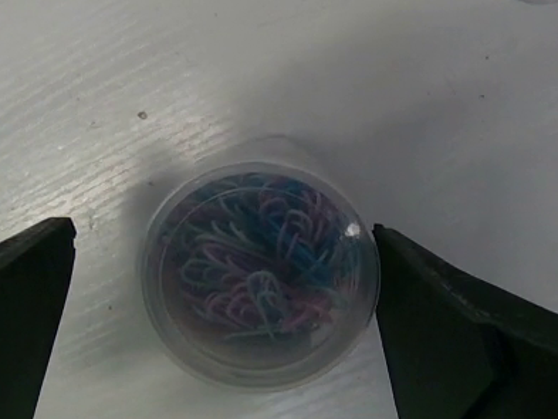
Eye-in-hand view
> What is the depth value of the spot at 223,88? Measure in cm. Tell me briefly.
Somewhere near 17.9 centimetres.
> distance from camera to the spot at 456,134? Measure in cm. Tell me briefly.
The spot at 456,134 sits about 18.4 centimetres away.
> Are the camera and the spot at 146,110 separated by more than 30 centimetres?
no
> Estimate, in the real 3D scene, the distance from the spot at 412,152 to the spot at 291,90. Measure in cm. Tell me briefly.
Best guess: 4.4 centimetres.
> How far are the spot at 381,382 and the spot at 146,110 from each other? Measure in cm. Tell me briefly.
My estimate is 12.0 centimetres.
